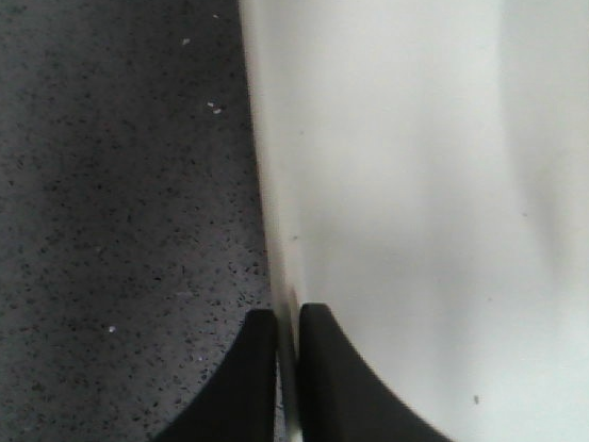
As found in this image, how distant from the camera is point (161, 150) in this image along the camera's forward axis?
0.250 m

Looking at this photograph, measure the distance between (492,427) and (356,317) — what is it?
5.0 centimetres

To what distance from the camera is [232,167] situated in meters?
0.253

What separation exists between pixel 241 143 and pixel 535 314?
14.9 centimetres

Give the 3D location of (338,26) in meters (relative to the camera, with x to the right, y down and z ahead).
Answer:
(0.013, -0.060, 0.161)

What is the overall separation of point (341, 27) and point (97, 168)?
5.52 inches

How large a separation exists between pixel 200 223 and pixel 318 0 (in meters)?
0.122

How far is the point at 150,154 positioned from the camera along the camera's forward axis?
0.249 meters

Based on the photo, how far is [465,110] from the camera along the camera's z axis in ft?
0.548

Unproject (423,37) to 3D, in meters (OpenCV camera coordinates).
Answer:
(0.040, -0.057, 0.165)

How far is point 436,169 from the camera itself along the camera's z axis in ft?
0.551

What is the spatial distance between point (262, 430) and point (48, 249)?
198mm

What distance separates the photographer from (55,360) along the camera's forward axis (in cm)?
23.2

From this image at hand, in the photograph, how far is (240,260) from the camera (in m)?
0.247

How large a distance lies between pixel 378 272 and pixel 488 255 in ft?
0.130

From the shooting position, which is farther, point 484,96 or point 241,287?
point 241,287

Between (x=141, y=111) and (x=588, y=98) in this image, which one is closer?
(x=588, y=98)

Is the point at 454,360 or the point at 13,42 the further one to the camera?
the point at 13,42

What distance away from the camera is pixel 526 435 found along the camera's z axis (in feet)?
0.511

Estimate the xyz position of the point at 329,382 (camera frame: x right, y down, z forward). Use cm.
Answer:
(0.6, 2.6, 8.5)

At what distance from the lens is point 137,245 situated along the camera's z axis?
243 mm
